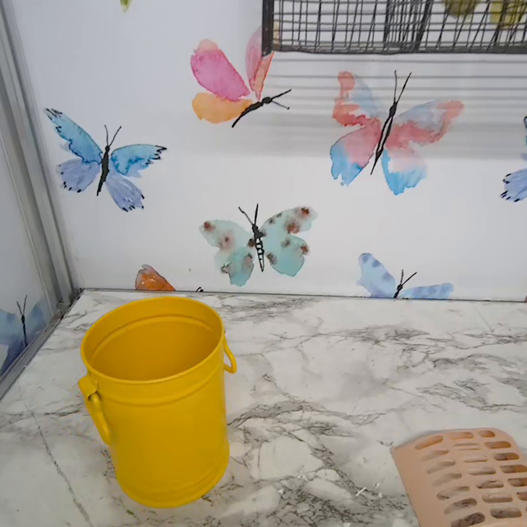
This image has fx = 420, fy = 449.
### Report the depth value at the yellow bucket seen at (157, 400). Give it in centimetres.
25.4 cm

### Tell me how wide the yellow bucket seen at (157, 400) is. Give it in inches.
3.4 in

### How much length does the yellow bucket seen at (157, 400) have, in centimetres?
14.6 cm

